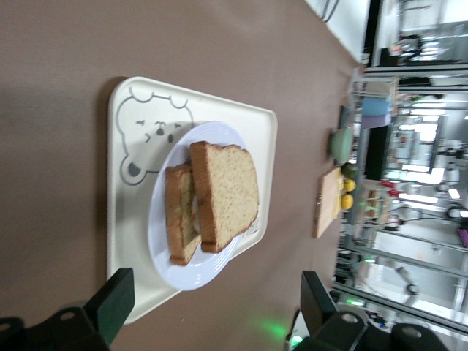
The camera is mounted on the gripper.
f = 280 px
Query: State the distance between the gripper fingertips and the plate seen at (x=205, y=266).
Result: roughly 0.247 m
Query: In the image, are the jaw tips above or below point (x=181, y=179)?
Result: below
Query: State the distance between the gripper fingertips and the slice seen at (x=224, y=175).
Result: roughly 0.171 m
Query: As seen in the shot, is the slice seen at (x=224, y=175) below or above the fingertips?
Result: above
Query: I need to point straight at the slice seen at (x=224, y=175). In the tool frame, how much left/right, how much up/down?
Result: 0.003 m left and 0.052 m up
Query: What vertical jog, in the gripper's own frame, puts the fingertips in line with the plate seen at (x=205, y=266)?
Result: 0.083 m down
